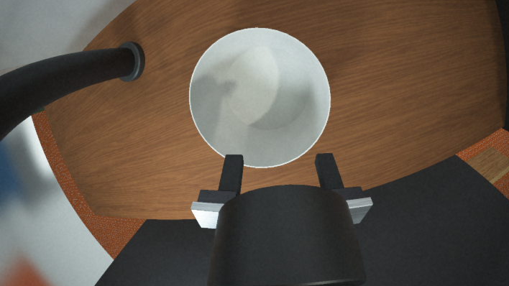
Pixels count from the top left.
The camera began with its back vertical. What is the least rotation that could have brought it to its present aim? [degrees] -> 64
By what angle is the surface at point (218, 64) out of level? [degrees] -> 83
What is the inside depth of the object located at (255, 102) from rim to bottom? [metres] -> 0.11
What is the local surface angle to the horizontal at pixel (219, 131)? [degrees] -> 86
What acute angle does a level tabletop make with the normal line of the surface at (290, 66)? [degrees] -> 90
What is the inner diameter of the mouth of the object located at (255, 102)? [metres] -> 0.17
